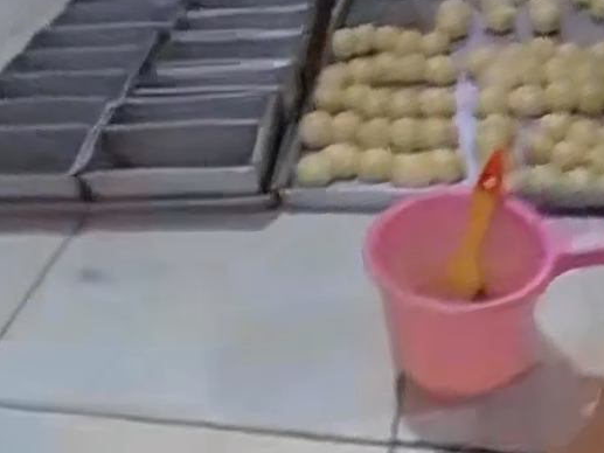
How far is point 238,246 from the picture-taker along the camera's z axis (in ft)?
2.58

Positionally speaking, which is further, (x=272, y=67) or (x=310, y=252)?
(x=272, y=67)

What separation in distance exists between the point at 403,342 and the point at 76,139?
0.50 m

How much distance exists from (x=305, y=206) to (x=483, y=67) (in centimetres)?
35.4

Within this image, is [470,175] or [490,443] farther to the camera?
[470,175]

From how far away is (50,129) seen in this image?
2.907 ft

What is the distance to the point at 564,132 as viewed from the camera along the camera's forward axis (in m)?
0.85

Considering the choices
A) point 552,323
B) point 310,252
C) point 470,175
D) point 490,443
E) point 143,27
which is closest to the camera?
point 490,443

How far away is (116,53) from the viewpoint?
107.1cm

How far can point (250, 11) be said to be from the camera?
1.11 meters

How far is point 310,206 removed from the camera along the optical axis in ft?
2.75

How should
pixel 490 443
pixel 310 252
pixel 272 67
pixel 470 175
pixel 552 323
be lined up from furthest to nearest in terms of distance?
1. pixel 272 67
2. pixel 470 175
3. pixel 310 252
4. pixel 552 323
5. pixel 490 443

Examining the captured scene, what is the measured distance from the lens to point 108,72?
102.6 cm

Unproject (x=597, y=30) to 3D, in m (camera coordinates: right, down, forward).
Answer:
(0.402, -0.266, 0.995)

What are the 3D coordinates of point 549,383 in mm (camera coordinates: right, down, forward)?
(195, 124, 589)

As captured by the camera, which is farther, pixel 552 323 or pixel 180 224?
pixel 180 224

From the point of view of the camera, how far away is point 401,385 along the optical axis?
597mm

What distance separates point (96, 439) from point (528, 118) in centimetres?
61.3

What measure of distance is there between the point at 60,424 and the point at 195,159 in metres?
0.38

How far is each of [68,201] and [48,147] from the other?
89 millimetres

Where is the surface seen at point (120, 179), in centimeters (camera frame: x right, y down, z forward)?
(-20.1, -5.3, 83.6)

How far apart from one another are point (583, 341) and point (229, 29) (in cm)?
65.3

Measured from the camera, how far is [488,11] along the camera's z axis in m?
1.05
